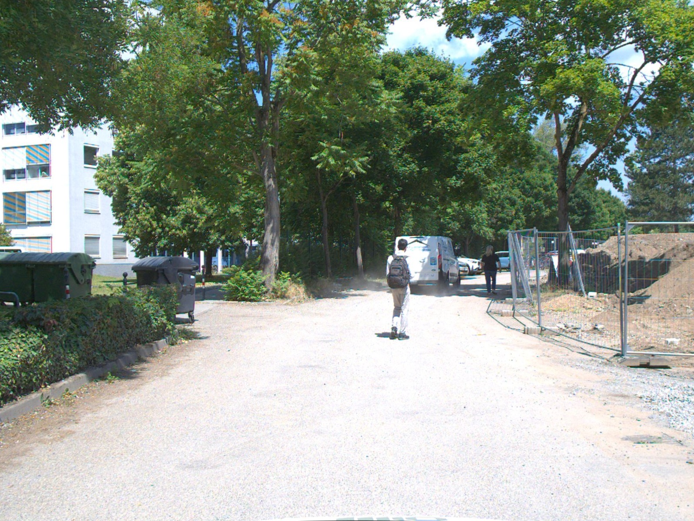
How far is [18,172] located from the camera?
50.5 meters

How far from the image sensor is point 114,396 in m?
7.54

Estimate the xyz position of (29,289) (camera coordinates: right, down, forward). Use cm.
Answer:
(-809, 70, 1796)

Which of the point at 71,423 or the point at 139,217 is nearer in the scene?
the point at 71,423

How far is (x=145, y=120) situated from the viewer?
38.1 feet

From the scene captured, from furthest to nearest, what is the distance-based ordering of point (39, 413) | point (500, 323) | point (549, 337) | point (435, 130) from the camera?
point (435, 130) → point (500, 323) → point (549, 337) → point (39, 413)

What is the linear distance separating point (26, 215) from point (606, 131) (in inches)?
1626

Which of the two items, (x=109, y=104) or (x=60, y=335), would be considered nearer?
(x=60, y=335)

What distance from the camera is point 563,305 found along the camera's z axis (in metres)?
19.1

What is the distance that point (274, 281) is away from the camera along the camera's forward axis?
69.8ft

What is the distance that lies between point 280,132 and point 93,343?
16162mm

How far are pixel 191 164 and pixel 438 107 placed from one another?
13.7 m

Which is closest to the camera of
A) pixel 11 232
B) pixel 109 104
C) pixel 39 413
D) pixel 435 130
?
pixel 39 413

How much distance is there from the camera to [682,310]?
1769cm

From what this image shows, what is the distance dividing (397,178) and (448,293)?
11.8 meters

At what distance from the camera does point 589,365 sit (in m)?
10.00

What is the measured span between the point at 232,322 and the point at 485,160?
21291mm

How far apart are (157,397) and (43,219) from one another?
4624 cm

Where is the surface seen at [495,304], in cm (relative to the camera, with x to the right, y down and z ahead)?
(422, 120, 1993)

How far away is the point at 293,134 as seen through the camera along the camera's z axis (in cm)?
2472

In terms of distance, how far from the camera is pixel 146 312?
1068cm

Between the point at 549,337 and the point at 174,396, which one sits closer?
the point at 174,396

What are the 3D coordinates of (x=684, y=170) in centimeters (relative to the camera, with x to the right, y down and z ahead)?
(3556, -902, 7330)
